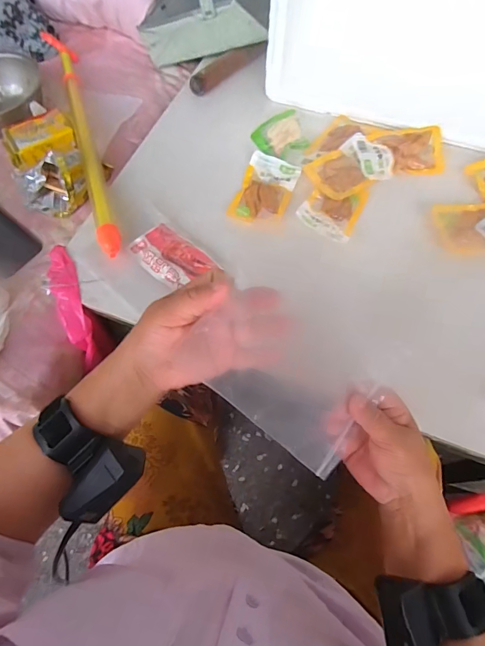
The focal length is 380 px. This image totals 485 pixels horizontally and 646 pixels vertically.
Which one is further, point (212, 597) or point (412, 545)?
point (412, 545)

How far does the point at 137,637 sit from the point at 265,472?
67.0 cm

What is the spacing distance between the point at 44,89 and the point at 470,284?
0.837 meters

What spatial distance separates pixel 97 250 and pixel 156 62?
1.652 ft

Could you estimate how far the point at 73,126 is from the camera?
2.186ft

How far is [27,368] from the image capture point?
1.725ft

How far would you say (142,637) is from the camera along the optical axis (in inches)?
7.92

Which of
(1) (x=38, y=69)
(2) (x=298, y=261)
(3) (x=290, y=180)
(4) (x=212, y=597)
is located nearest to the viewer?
(4) (x=212, y=597)

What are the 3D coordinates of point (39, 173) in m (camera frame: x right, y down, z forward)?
(-0.331, -0.240, 0.622)

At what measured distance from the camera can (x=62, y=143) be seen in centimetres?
67.7

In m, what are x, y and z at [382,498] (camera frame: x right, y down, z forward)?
(0.120, 0.151, 0.316)

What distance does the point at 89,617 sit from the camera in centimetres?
20.5

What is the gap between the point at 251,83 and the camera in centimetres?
71.6

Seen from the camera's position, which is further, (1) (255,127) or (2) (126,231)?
(1) (255,127)

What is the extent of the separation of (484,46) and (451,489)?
0.831 meters

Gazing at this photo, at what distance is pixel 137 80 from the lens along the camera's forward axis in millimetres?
804

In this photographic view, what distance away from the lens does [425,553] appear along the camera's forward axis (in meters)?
0.290

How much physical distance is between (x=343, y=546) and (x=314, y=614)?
110mm

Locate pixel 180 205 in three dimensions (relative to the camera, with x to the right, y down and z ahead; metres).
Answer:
(-0.095, -0.176, 0.584)

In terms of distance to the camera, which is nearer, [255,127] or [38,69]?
[255,127]

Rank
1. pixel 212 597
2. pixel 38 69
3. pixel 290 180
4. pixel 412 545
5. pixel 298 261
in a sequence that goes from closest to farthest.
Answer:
pixel 212 597
pixel 412 545
pixel 298 261
pixel 290 180
pixel 38 69

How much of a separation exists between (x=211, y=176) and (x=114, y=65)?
17.58 inches

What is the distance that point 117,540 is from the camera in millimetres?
414
